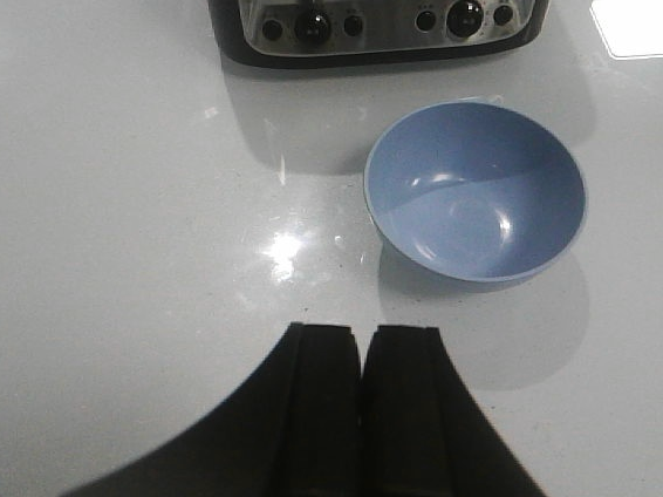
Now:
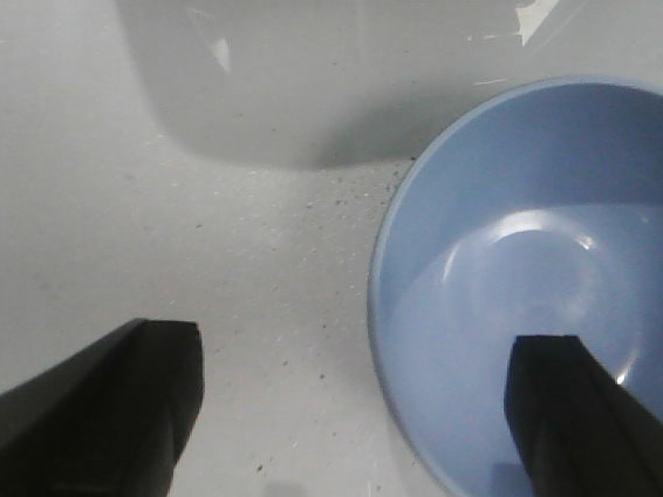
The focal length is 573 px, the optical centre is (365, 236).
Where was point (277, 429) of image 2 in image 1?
[316, 293]
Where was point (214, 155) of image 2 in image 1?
[285, 165]
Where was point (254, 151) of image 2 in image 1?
[306, 164]
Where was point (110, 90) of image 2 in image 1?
[233, 138]
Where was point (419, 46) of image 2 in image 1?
[394, 118]
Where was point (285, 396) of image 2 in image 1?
[321, 277]
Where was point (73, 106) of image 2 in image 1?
[213, 145]
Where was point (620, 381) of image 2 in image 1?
[509, 260]
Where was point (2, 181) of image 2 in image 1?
[174, 177]
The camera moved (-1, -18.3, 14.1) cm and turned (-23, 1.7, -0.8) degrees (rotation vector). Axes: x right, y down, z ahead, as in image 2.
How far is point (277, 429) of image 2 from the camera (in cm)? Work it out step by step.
In image 1: (316, 293)
Lens distortion: small
Without the rotation = (316, 293) rotated by (23, -1.7, 0.8) degrees = (297, 56)
Disparity in y = 56 - 429 = -373 px
Pixels from centre = 56 - 236 = -180 px
Depth = (focal length · move down - pixels from centre · move ahead) / disparity = (573 · (-18.3) - (-180) · 14.1) / (-373) = (-10485.9 - (-2538)) / (-373) = -7947.9 / (-373) = 21.3 cm
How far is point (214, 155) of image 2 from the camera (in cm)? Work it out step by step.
In image 1: (285, 165)
Lens distortion: small
Without the rotation = (285, 165) rotated by (23, -1.7, 0.8) degrees = (257, -98)
Disparity in y = -98 - 155 = -253 px
Pixels from centre = -98 - 236 = -334 px
Depth = (focal length · move down - pixels from centre · move ahead) / disparity = (573 · (-18.3) - (-334) · 14.1) / (-253) = (-10485.9 - (-4709.4)) / (-253) = -5776.5 / (-253) = 22.8 cm
